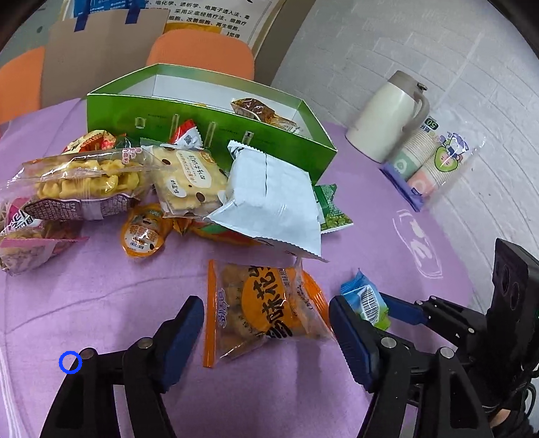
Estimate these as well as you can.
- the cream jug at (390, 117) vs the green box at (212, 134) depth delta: 23.4 cm
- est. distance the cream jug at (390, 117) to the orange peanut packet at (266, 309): 52.5 cm
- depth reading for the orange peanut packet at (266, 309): 11.5 cm
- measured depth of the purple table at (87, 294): 9.8 cm
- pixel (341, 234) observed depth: 23.7 cm
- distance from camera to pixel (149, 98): 15.8 cm
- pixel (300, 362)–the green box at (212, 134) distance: 20.6 cm
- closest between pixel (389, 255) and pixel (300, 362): pixel (300, 362)
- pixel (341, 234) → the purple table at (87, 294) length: 24.3 cm
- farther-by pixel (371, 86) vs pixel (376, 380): 49.6 cm
